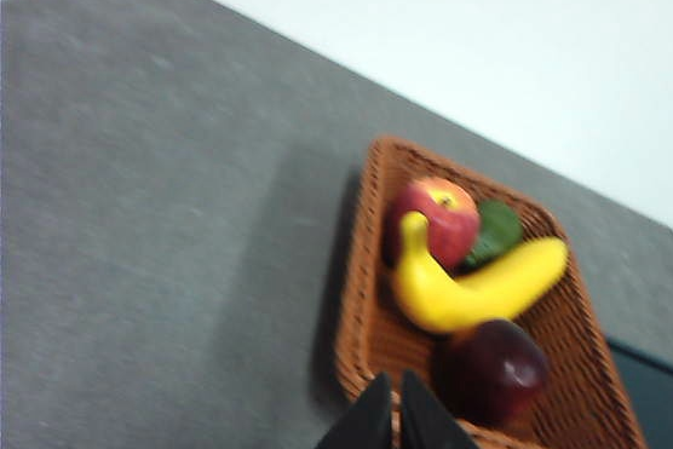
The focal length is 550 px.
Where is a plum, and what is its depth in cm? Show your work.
Pixel: (490, 369)
Edge pixels: (453, 336), (525, 409)
Size in the image = √((525 − 453)² + (409 − 336)²) = 103 px
Real size ≈ 6.0 cm
Distance = focal length × real size ÷ size in the image = 550 × 6.0 ÷ 103 = 32.0 cm
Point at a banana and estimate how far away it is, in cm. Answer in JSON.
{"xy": [475, 292], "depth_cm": 37.7}
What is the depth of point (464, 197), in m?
0.415
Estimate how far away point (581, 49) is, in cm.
68.4
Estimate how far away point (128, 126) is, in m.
0.412
